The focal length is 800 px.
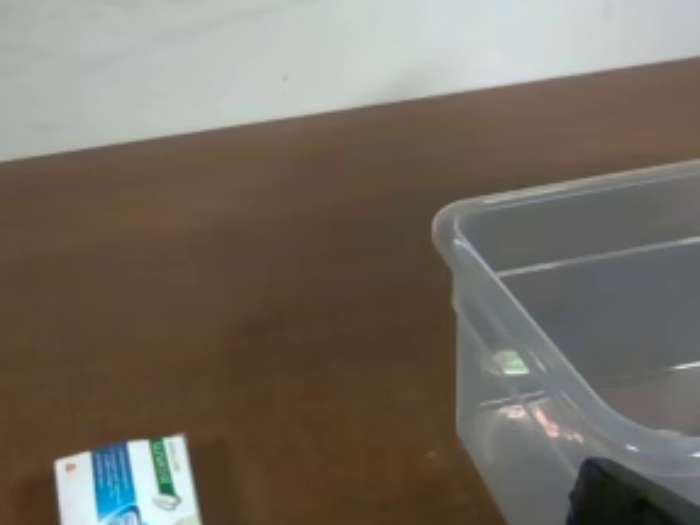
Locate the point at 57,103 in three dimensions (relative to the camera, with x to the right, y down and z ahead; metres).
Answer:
(-0.218, -0.119, 0.560)

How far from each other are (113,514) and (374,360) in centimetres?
15.3

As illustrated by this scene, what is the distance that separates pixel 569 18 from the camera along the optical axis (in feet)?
2.155

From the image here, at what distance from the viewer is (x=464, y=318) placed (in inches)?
11.27

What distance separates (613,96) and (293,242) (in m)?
0.312

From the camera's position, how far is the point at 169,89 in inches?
22.92

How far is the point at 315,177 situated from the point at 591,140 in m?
0.192

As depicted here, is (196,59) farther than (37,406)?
Yes

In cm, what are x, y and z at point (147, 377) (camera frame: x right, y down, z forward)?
(-9.6, 5.5, 36.9)

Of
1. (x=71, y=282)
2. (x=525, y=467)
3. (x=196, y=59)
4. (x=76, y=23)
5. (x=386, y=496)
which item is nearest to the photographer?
(x=525, y=467)

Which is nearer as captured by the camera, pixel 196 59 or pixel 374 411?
pixel 374 411

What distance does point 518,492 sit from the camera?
306 millimetres

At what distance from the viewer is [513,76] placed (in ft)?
2.193

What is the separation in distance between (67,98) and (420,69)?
27.6 centimetres

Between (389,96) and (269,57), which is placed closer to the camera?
(269,57)

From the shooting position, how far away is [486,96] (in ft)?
2.151

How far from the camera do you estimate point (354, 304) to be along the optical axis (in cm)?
42.1

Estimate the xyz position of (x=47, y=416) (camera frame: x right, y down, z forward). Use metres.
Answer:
(-0.138, 0.071, 0.347)

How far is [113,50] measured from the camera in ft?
1.813

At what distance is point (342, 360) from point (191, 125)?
0.959 ft

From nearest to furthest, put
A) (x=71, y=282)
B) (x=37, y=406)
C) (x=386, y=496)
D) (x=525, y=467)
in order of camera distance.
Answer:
(x=525, y=467) < (x=386, y=496) < (x=37, y=406) < (x=71, y=282)

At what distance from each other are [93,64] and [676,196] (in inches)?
15.75

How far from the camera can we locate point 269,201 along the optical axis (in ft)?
1.680
